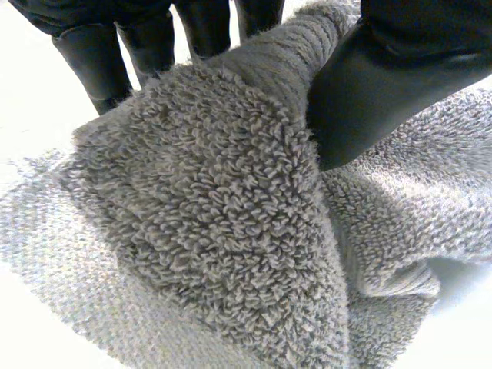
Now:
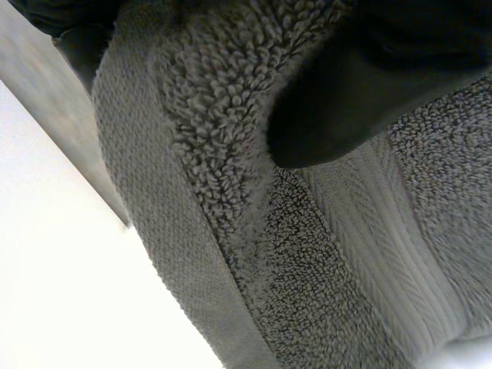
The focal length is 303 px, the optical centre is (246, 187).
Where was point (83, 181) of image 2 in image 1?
out of view
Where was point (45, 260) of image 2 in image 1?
out of view
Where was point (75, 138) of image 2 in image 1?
out of view
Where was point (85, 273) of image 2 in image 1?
out of view
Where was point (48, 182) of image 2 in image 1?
out of view
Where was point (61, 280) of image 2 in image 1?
out of view
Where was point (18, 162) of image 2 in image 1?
out of view
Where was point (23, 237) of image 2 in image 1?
out of view
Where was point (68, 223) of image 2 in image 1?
out of view
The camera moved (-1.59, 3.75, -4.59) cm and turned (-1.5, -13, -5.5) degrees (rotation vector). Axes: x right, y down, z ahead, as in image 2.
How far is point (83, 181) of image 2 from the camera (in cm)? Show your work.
In image 1: out of view, so can't triangulate
Depth by eye ≈ 66.0 cm
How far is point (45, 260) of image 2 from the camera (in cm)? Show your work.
In image 1: out of view, so can't triangulate
Depth by eye ≈ 43.6 cm
